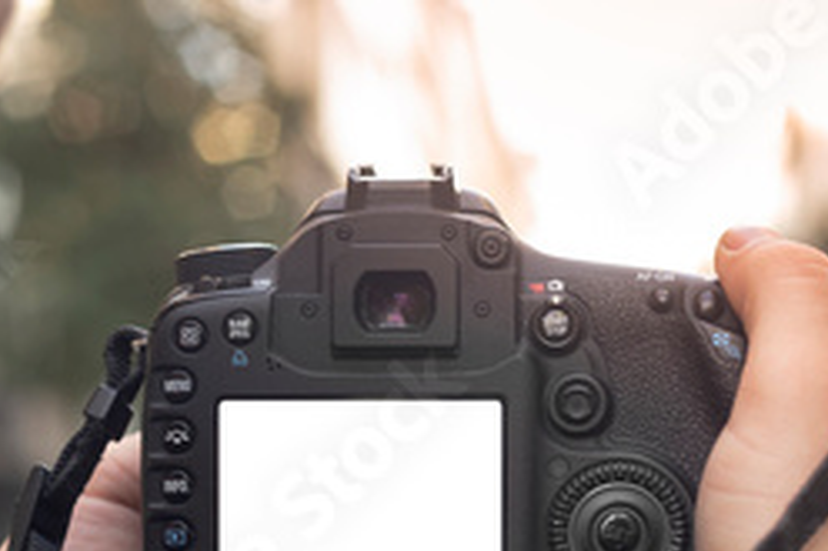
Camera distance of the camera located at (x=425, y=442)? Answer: I'd say 64.3 cm.
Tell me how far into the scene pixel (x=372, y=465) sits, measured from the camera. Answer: The depth is 62.9 cm.
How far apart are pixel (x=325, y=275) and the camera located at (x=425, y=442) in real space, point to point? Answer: About 5.3 cm.
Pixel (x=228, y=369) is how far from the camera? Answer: The camera is 66.0 cm from pixel (x=228, y=369).
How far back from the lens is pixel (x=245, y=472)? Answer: About 64.6 cm.
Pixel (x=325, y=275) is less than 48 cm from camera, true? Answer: no
